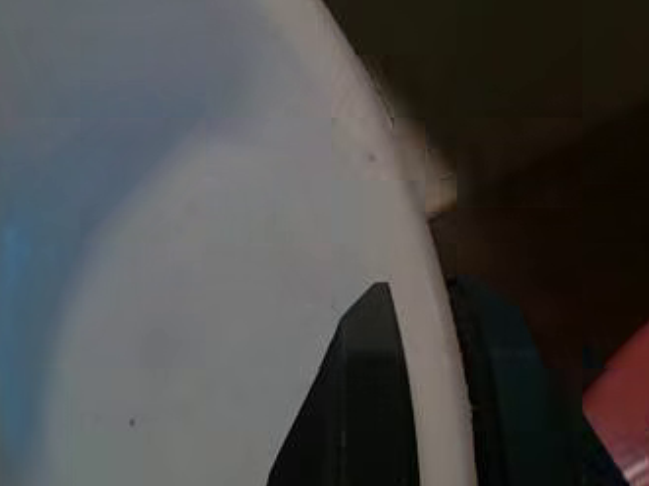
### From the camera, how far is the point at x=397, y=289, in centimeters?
7.1 centimeters

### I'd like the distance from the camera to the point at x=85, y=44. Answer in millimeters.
125 millimeters

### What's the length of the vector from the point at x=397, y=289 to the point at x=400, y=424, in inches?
0.5 inches

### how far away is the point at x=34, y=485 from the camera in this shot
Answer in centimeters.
15.1 centimeters

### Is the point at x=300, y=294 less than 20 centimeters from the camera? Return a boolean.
true

